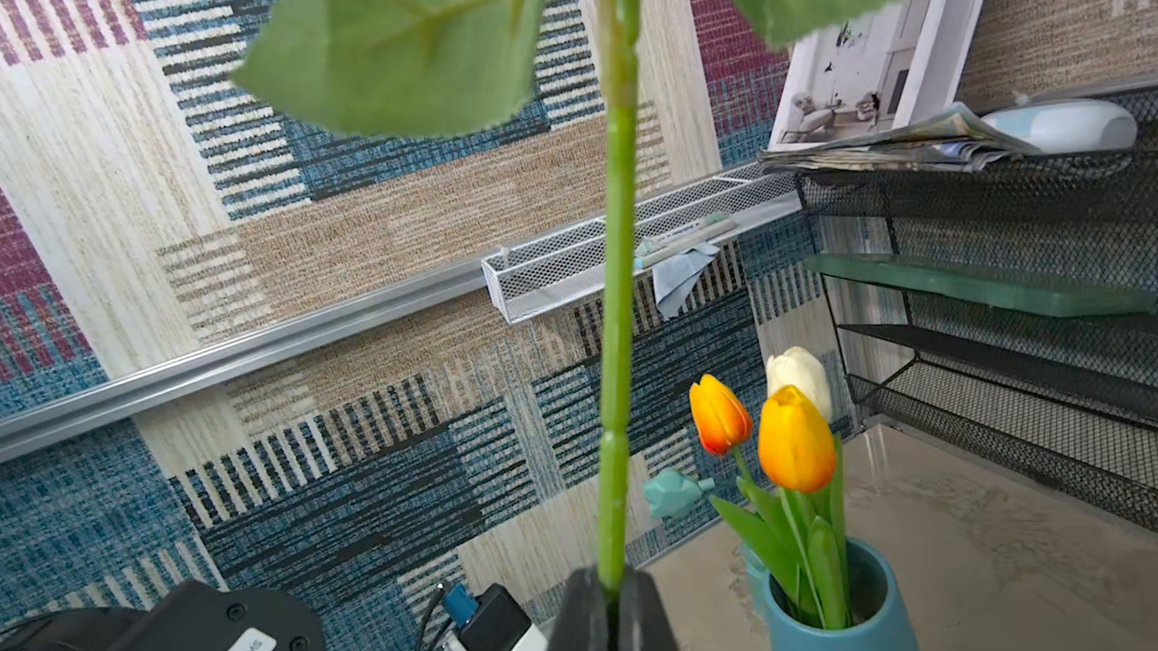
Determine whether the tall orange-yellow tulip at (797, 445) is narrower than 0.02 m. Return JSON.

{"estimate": false}

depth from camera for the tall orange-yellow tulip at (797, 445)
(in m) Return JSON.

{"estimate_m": 0.236}

